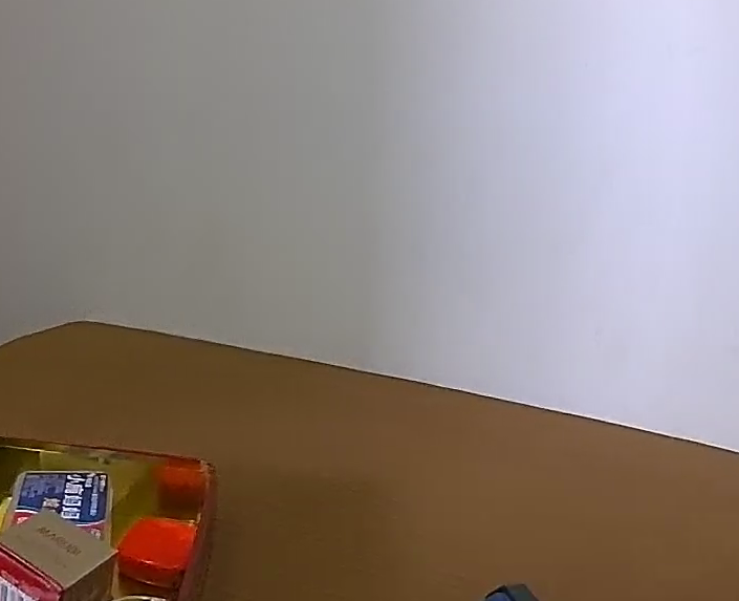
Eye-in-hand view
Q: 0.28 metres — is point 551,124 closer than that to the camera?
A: No
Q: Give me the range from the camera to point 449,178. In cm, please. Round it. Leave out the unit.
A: 65
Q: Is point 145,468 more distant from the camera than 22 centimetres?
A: Yes
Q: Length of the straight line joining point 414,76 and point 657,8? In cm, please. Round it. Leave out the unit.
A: 26
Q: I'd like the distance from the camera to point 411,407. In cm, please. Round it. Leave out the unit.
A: 64
